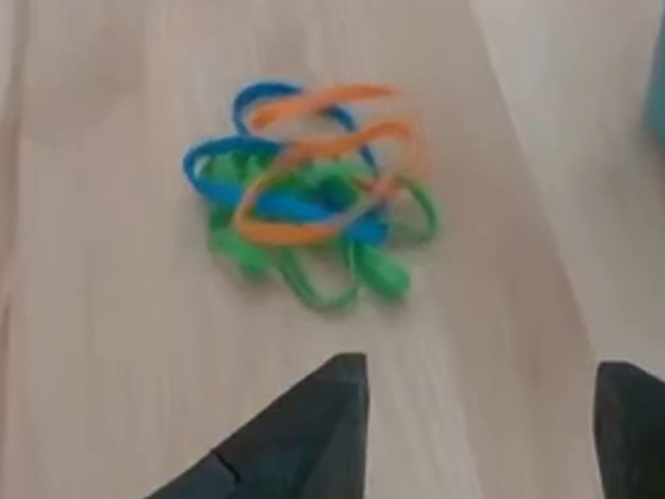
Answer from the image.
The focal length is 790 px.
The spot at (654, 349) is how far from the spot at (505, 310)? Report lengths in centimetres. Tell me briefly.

Best guess: 5.1 centimeters.

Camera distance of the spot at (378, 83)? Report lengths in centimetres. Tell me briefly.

About 32.0 centimeters from the camera.

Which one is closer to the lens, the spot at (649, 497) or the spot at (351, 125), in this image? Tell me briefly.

The spot at (649, 497).

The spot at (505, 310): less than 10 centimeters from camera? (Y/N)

N

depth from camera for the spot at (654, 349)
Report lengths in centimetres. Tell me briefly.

Roughly 25.4 centimeters.

